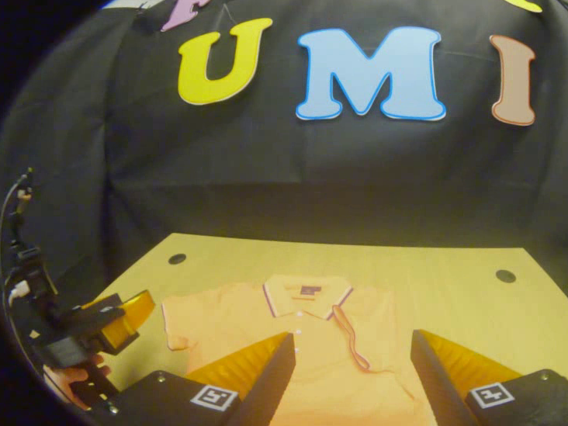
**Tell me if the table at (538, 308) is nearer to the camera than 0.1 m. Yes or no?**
no

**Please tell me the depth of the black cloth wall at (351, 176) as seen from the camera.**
roughly 0.549 m

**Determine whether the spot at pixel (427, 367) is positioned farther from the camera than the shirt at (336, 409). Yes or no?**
no

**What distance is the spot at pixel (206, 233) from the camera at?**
roughly 0.746 m

